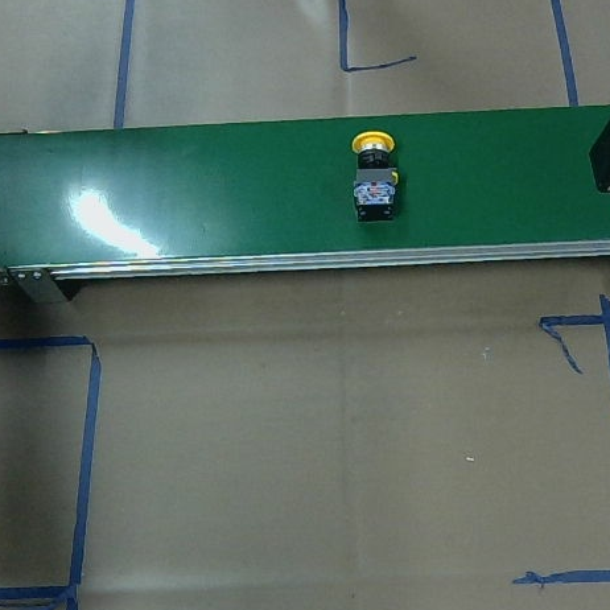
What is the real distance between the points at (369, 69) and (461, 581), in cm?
55.8
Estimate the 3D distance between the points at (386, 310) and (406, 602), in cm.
27.6
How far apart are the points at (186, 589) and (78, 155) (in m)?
0.43
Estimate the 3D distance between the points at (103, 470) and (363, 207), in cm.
33.7
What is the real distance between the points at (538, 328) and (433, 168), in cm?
18.1
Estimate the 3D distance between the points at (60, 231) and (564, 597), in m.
0.56
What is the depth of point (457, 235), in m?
0.84
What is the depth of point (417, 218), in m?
0.85
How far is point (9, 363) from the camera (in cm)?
89.2
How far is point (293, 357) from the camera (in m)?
0.88
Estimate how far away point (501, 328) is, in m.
0.88
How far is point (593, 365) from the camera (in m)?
0.86
